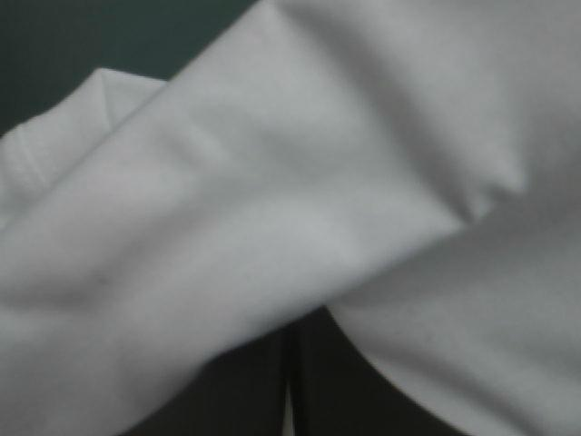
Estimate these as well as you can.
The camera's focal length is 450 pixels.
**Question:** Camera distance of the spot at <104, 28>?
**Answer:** Around 11.5 cm.

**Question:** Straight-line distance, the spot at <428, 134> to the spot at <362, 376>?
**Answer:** Close to 6.5 cm.

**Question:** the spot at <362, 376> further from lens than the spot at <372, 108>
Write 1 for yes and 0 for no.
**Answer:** 0

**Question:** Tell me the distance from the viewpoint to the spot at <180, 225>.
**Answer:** I'd say 10.2 cm.

